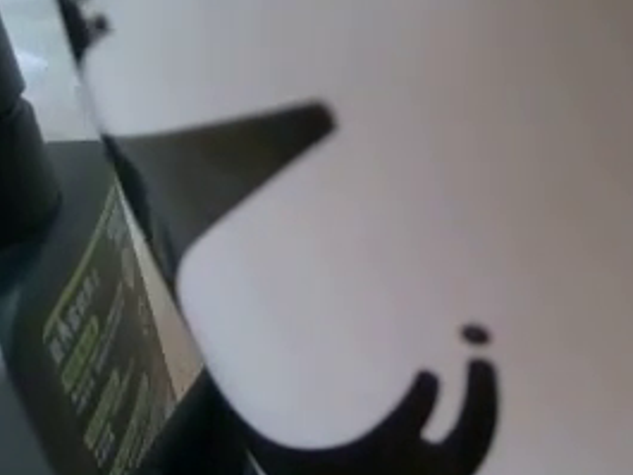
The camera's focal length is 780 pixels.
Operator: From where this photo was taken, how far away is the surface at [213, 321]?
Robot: 6.5cm
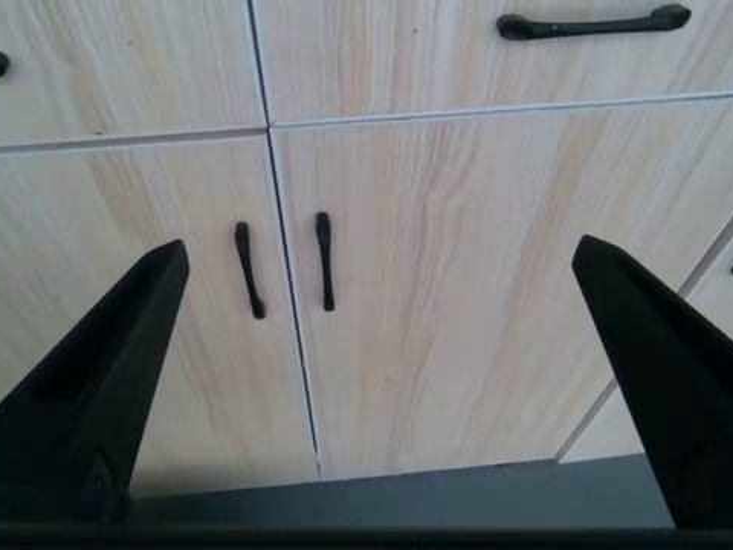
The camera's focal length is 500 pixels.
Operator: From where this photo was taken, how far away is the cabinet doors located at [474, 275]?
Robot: 55.9cm
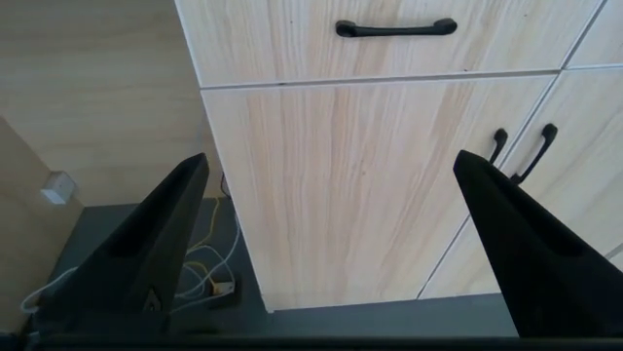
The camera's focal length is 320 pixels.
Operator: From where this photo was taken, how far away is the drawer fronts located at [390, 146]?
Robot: 52.4cm
